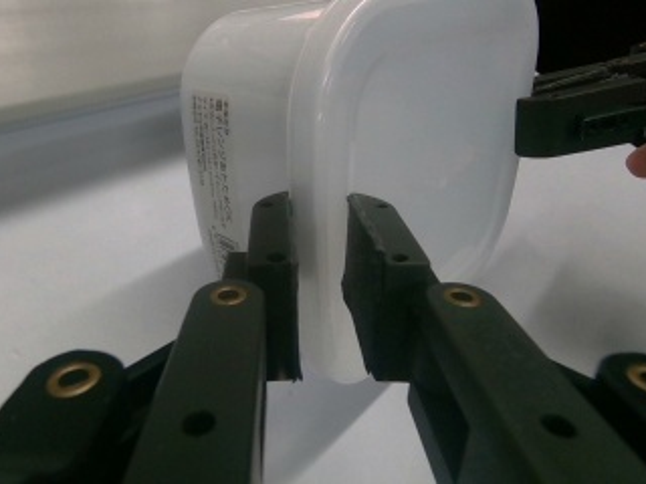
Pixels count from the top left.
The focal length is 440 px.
> Please determine how far apart the spot at pixel (376, 226) and the spot at pixel (23, 178) are.
[A] 59.3 cm
[B] 16.2 cm
[C] 31.0 cm
[B]
> Please determine how far apart the spot at pixel (491, 164) and the spot at pixel (332, 301) are.
[A] 10.1 cm
[B] 19.4 cm
[A]
> Please determine how far apart the spot at pixel (219, 325) and the spot at pixel (424, 27) are.
[A] 19.0 cm
[B] 9.9 cm
[B]
> Which object lies further away from the lens, the spot at pixel (376, 226) or the spot at pixel (219, 325)?
[A] the spot at pixel (376, 226)
[B] the spot at pixel (219, 325)
[A]
> Guess how far the spot at pixel (596, 152) is from the lens.
[A] 41.1 cm
[B] 79.5 cm
[A]
